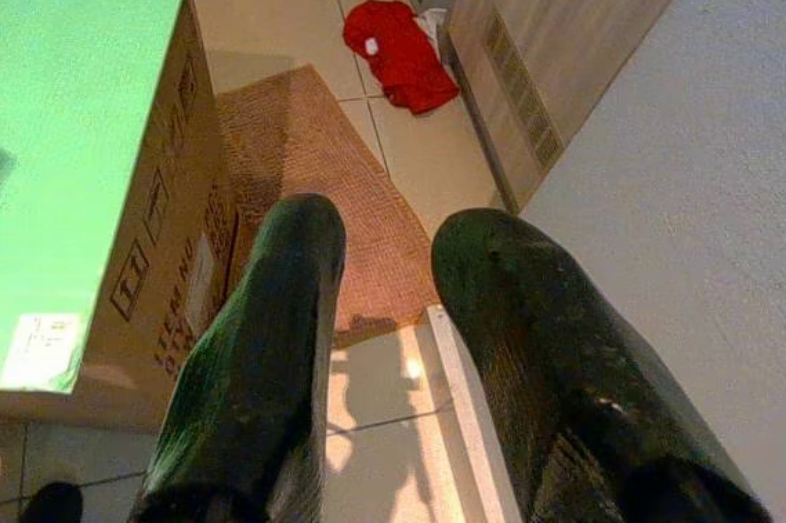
The width of the white tag @ (44, 337) is 2.3 cm.
From the lens, the white tag @ (44, 337) is about 21.2 cm away.
The range from the camera to the cardboard box @ (144, 271) is 29.8 cm.
The cardboard box @ (144, 271) and the white tag @ (44, 337) are 8.6 cm apart.
